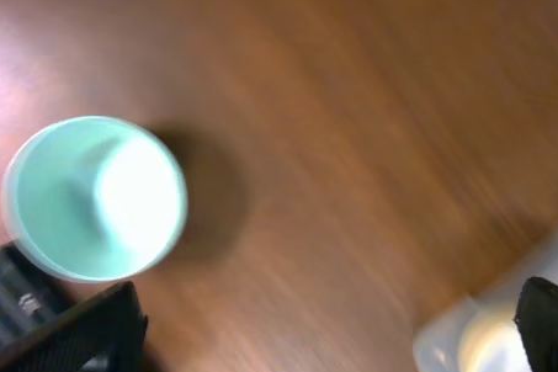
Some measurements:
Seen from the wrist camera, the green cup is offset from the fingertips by 19.7 cm to the left.
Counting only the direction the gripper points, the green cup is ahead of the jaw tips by 21.2 cm.
